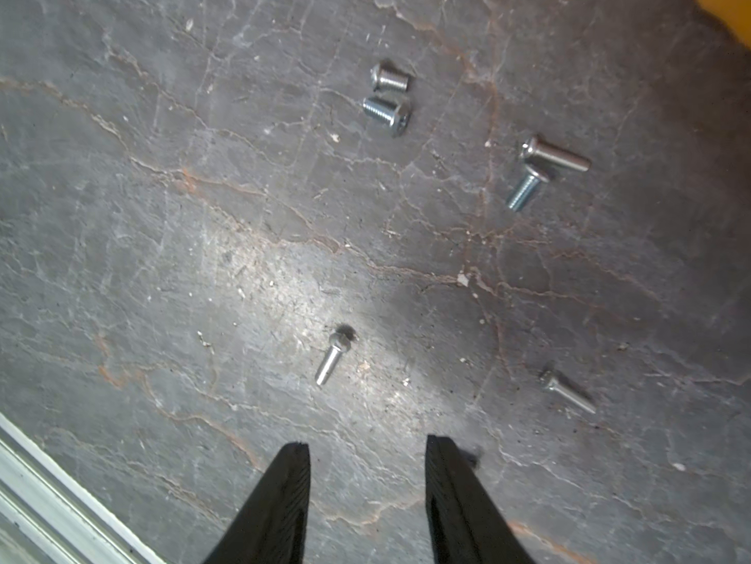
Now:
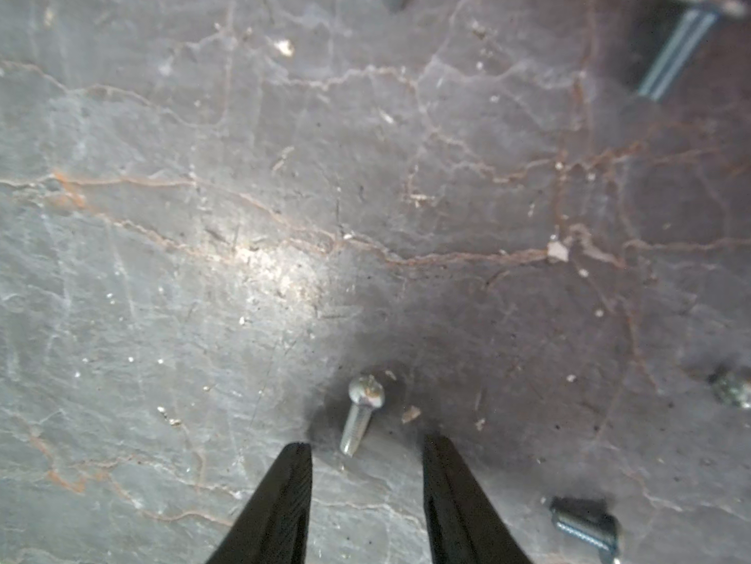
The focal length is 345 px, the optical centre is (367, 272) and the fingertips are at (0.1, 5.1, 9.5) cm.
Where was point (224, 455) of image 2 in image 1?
[233, 375]
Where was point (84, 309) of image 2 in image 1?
[170, 254]
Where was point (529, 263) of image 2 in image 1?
[446, 283]
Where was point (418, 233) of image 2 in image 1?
[388, 252]
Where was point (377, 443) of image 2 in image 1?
[337, 383]
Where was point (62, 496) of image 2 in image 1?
[103, 387]
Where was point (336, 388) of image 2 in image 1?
[320, 340]
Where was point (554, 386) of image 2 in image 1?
[452, 363]
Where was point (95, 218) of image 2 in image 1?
[198, 201]
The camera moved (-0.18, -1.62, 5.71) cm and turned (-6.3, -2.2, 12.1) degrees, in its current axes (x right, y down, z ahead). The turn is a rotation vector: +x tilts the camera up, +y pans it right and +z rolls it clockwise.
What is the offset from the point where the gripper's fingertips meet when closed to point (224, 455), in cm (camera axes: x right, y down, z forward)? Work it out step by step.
Match in image 1: (233, 375)
Lens distortion: small
With the camera's turn undone = (233, 375) rotated by (6.3, 2.2, -12.1) degrees = (271, 357)
Shift in y = 357 - 455 = -98 px
Pixels from centre = 357 - 272 = 85 px
Depth = (focal length * move down - pixels from centre * move ahead) / shift = (345 * (-1.62) - 85 * 5.71) / (-98) = (-558.9 - 485.35) / (-98) = -1044.25 / (-98) = 10.7 cm
Right of the camera: about -4.4 cm
Down from the camera: about 5.2 cm
Offset = (right, down, depth) - fingertips = (-4.4, 5.2, 10.7) - (0.1, 5.1, 9.5) = (-4.5, 0.1, 1.2) cm
Between the fingers? maybe
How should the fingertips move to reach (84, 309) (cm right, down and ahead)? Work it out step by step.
Match in image 1: (170, 254)
Lens distortion: small
With the camera's turn undone = (170, 254) rotated by (6.3, 2.2, -12.1) degrees = (183, 257)
Shift in x = 183 - 84 = 99 px
Pixels from centre = 183 - 367 = -184 px
Depth = (focal length * move right - pixels from centre * move ahead) / shift = (345 * (-0.18) - (-184) * 5.71) / 99 = (-62.1 - (-1050.64)) / 99 = 988.54 / 99 = 10.0 cm
Right of the camera = (x - centre x) * depth / focal length = (84 - 367) * 10.0 / 345 = -8.2 cm
Down from the camera = (y - centre y) * depth / focal length = (309 - 272) * 10.0 / 345 = 1.1 cm
Offset = (right, down, depth) - fingertips = (-8.2, 1.1, 10.0) - (0.1, 5.1, 9.5) = (-8.3, -4.0, 0.5) cm
Between the fingers? no
